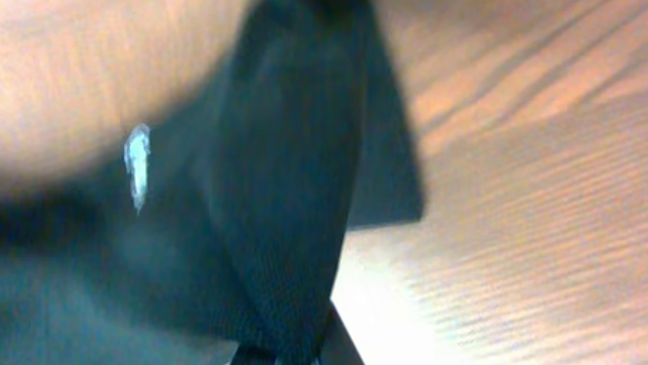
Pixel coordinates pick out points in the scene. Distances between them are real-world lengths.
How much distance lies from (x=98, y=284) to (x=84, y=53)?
0.19 m

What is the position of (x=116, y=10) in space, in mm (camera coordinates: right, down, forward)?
(-173, -143, 363)

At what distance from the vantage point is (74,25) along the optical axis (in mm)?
371

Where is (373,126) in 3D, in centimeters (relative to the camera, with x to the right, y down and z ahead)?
(3.3, -3.9, 31.4)

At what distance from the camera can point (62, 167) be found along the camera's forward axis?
0.37 meters

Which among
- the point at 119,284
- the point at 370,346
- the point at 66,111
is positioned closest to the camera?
the point at 370,346

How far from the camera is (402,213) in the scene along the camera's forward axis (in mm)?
311

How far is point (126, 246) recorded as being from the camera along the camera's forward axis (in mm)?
347

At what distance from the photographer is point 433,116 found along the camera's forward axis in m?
0.31

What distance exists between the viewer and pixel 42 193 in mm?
374

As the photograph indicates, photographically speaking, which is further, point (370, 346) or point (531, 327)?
point (370, 346)

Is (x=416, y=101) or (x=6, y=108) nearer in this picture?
(x=416, y=101)

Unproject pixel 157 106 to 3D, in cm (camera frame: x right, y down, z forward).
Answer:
(-13.4, -6.0, 35.3)

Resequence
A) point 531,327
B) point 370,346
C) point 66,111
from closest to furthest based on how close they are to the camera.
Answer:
point 531,327, point 370,346, point 66,111

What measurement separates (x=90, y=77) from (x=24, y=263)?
0.17 metres

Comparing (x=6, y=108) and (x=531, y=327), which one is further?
(x=6, y=108)

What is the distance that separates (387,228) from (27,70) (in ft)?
1.11

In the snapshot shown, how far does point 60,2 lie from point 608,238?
454mm

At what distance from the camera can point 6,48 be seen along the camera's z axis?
1.268 feet

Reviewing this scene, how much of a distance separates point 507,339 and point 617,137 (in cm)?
14.2

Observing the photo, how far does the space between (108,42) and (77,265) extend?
18.5 centimetres

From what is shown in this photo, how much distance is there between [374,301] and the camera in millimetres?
315

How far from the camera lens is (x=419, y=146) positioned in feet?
1.02
